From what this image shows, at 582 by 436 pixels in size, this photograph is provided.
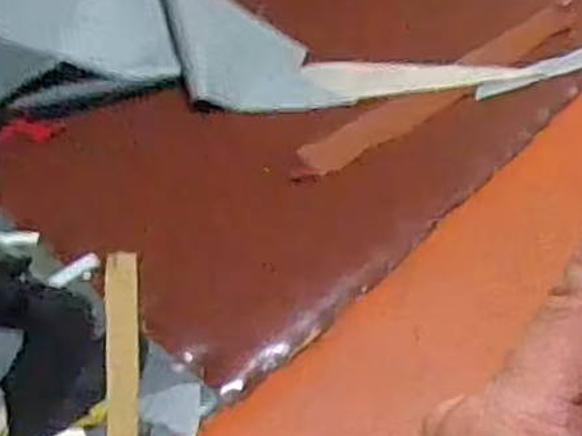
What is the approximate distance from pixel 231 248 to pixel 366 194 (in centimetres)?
17.3

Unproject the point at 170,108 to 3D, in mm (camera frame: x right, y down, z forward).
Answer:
(-148, -135, 1064)

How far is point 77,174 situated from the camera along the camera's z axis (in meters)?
1.016

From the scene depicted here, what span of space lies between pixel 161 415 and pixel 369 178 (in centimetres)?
38.6

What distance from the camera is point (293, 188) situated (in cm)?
100.5

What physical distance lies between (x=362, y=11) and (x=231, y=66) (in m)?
0.194

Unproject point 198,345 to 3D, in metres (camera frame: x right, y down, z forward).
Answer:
(-0.091, 0.125, 0.842)

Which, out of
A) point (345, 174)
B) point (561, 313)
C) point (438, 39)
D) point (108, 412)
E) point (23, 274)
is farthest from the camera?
point (438, 39)

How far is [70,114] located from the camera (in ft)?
3.513

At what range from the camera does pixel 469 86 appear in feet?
3.500

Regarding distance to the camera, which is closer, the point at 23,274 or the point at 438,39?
the point at 23,274

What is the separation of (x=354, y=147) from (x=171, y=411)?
409 mm

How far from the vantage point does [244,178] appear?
1.010 m

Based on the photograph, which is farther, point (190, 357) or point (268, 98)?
point (268, 98)

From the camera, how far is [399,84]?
3.574ft

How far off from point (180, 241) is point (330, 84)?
0.973 ft

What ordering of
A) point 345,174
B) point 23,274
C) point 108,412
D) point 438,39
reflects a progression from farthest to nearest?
point 438,39, point 345,174, point 23,274, point 108,412

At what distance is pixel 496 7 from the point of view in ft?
3.609

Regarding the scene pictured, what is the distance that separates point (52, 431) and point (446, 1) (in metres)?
0.714

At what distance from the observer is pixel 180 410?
79.1cm

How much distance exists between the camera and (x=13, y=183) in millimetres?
1013

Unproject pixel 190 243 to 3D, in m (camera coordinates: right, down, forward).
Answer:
(-0.110, 0.027, 0.938)
